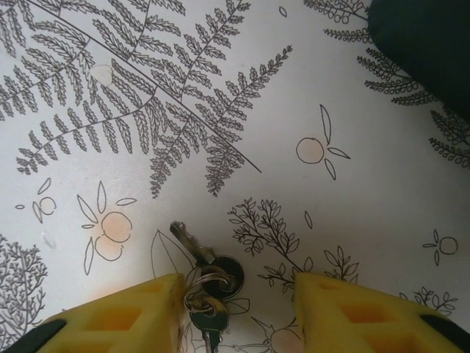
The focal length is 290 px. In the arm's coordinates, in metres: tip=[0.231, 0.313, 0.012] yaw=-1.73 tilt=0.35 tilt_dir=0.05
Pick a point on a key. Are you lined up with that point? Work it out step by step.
Key: pixel (213, 321)
Where the gripper would land: (240, 285)
Offset right in the picture ~ -0.009 m
Offset up in the picture ~ -0.013 m
Picture right, in the arm's axes = (cos(yaw), sin(yaw)) = (cos(-1.73), sin(-1.73)) = (-0.159, -0.987)
Picture up, in the arm's axes = (-sin(yaw), cos(yaw)) = (0.987, -0.159)
Move = offset right * picture right + offset up * picture up = -0.009 * (-0.159, -0.987) + (-0.013) * (0.987, -0.159) = (-0.011, 0.011) m
Goal = tip + move = (0.231, 0.313) + (-0.011, 0.011) = (0.220, 0.324) m
Distance to move = sqrt((-0.011)**2 + 0.011**2) = 0.016 m
Lined up (within 0.02 m)? 0.016 < 0.02, so yes
